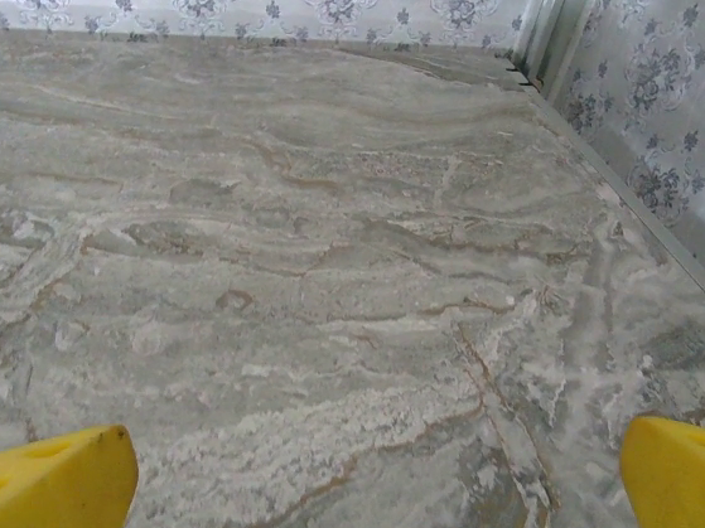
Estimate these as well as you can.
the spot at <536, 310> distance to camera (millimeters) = 223
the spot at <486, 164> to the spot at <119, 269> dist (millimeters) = 216
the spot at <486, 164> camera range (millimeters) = 306
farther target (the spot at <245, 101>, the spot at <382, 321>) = spot at <245, 101>
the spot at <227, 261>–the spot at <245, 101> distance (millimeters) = 150
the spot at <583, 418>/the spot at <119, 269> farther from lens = spot at <119, 269>
